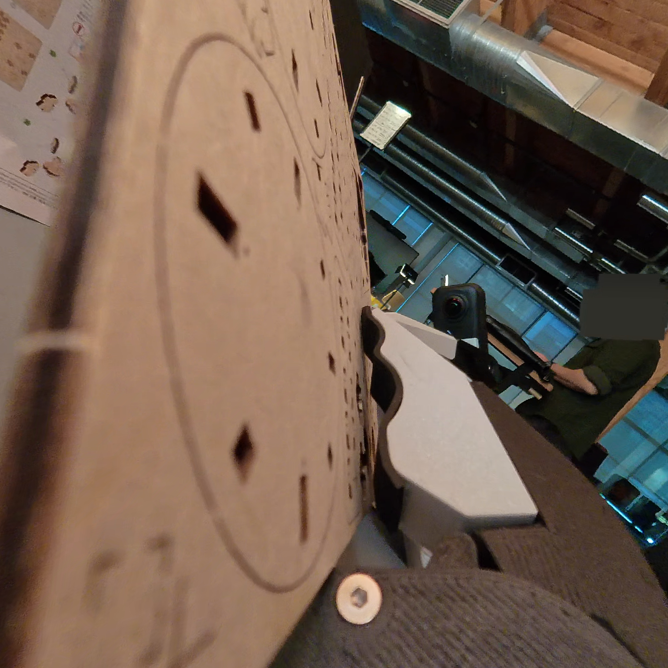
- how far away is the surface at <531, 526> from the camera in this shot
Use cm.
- 6.0 cm.
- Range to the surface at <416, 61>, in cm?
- 451.3 cm.
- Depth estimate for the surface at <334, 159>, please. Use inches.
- 4.2 in.
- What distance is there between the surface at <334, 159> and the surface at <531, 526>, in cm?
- 9.8 cm.
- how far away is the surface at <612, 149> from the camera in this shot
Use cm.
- 239.8 cm.
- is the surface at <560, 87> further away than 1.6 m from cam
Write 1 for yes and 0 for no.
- 1
